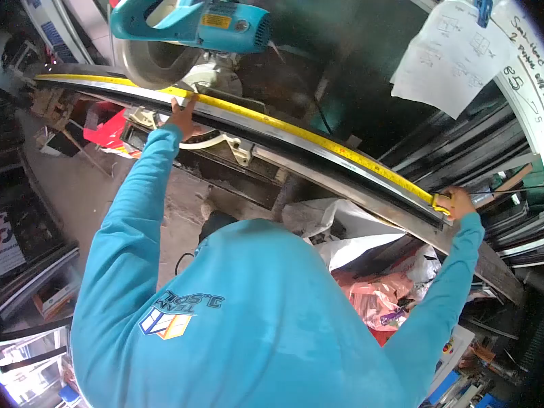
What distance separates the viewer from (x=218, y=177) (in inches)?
25.42

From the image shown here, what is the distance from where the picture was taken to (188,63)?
0.380 metres

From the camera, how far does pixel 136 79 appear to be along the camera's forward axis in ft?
0.976

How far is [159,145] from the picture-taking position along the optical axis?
1.179 feet

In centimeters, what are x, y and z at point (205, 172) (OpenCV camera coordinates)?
(-21.9, -10.2, 65.9)

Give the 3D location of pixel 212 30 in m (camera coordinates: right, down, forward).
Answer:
(-0.097, -0.296, 0.254)

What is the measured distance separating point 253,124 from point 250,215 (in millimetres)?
1010

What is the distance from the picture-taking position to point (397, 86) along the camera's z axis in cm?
23.9

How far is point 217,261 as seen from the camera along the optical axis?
320 mm

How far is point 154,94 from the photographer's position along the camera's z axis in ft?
1.573

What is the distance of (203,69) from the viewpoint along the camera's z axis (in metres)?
0.552

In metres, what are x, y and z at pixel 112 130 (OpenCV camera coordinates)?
(-0.791, -0.362, 0.760)

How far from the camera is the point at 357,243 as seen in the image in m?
0.708
